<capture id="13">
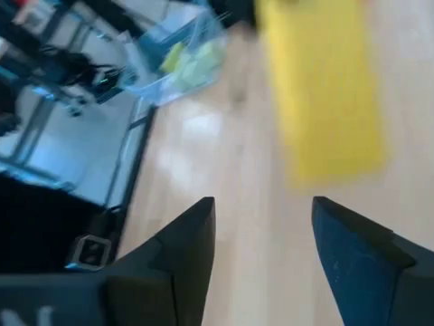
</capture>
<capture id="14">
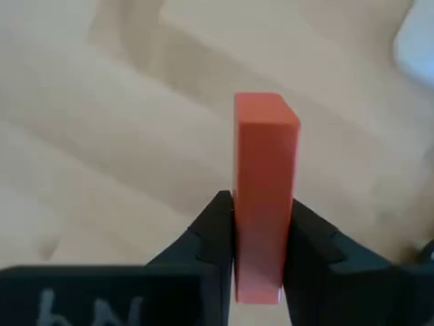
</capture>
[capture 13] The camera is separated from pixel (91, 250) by 46.1 centimetres.
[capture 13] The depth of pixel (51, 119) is 333.5 centimetres.
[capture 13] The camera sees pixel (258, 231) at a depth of 32.4 centimetres.
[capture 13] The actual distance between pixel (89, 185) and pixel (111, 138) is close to 45.0 centimetres.
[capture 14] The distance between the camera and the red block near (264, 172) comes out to 7.6 centimetres.
